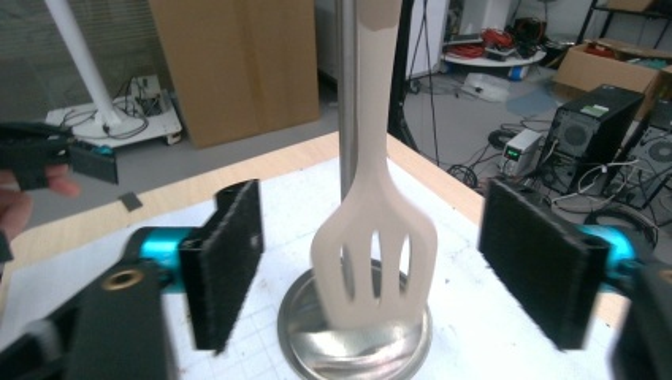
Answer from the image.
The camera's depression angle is 36°.
